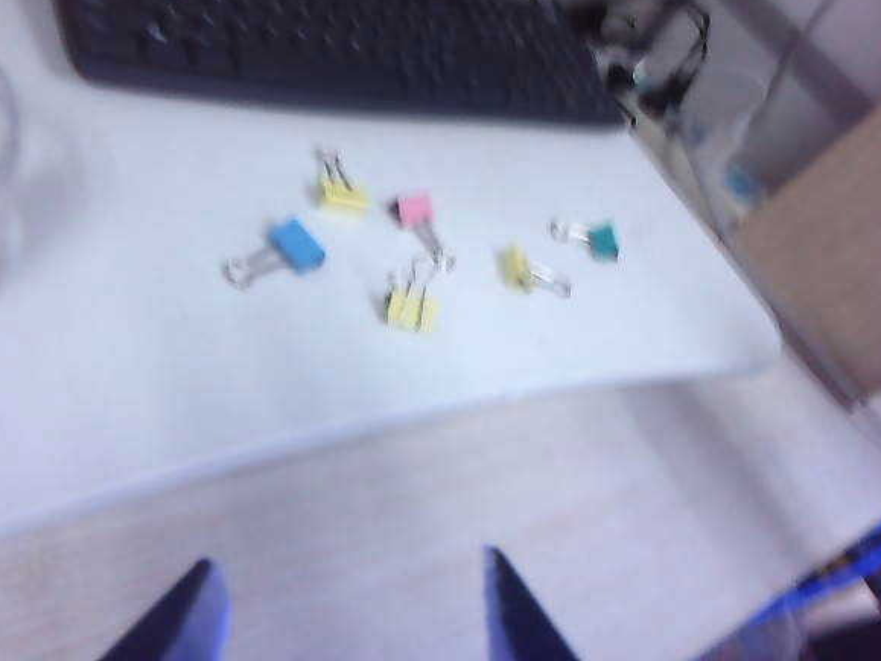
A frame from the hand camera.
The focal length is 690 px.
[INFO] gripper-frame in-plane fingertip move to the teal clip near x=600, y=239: 127 millimeters to the right, 112 millimeters down
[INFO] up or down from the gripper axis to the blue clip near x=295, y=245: down
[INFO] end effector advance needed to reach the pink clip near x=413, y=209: 297 millimeters
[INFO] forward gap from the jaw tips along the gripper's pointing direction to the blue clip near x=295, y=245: 230 millimeters
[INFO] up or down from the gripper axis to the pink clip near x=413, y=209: down
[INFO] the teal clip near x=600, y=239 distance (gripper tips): 400 millimeters
